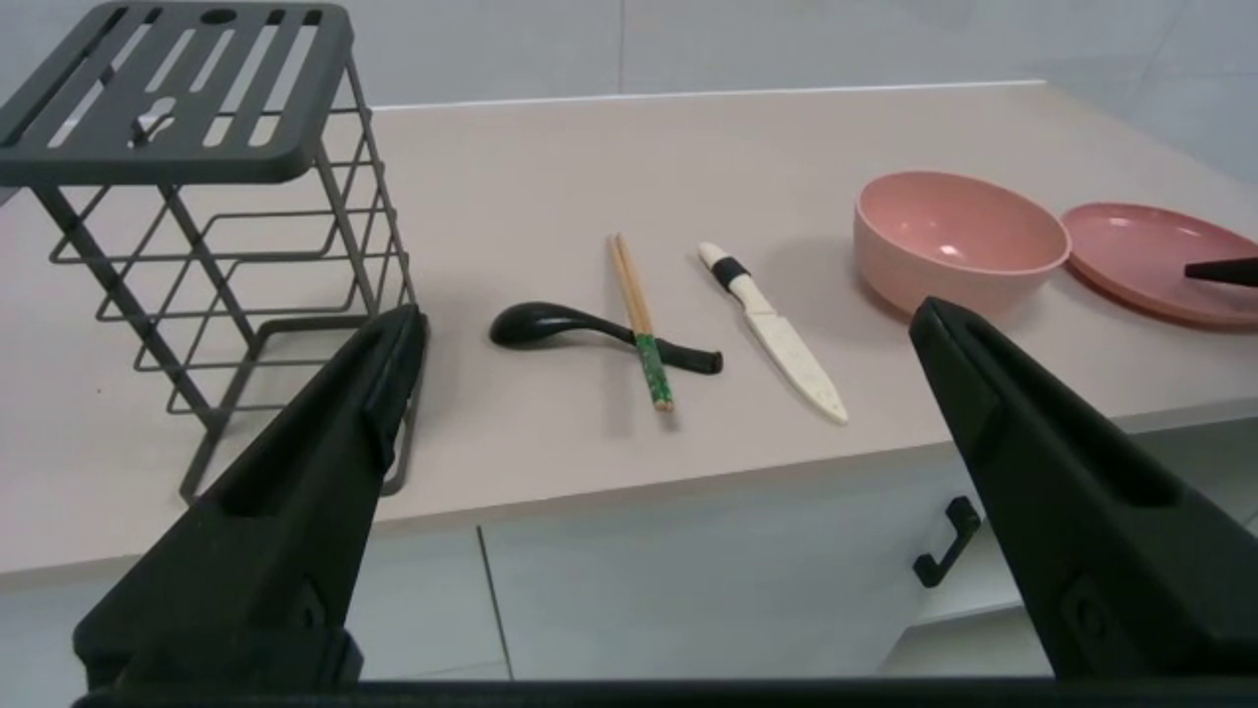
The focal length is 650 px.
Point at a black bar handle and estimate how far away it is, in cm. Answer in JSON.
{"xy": [932, 569], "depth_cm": 53.6}
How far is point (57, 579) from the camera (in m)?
0.330
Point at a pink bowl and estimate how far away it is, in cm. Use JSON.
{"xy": [964, 244], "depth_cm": 52.9}
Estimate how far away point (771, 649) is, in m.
0.618
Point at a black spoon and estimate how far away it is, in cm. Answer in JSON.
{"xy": [531, 321], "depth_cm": 44.9}
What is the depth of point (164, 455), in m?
0.378
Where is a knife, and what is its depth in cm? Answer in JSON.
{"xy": [775, 333], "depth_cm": 46.4}
